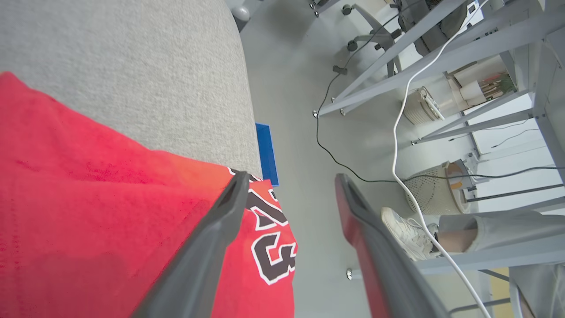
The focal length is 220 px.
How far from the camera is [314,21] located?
4.408 feet

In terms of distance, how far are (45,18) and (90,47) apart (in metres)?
0.03

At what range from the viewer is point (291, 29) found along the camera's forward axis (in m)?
1.13

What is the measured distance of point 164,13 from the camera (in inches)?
7.76

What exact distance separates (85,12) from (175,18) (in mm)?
76

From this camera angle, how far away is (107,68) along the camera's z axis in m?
0.15

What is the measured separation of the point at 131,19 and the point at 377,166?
1.21 m

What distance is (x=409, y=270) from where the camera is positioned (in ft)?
0.20

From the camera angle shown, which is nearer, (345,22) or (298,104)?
(298,104)

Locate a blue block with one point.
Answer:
(265,153)

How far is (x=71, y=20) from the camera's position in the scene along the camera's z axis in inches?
5.46

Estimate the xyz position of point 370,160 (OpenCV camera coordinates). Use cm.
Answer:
(48.0, 1.7, 116.1)

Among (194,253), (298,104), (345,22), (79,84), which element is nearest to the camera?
(194,253)

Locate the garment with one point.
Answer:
(88, 198)

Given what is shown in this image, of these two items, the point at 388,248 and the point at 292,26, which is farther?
the point at 292,26

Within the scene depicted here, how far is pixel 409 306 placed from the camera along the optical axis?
53 mm

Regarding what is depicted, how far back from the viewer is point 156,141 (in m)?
0.17

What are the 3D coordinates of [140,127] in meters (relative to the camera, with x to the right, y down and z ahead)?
(-0.106, -0.022, 0.163)

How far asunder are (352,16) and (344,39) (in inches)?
16.25
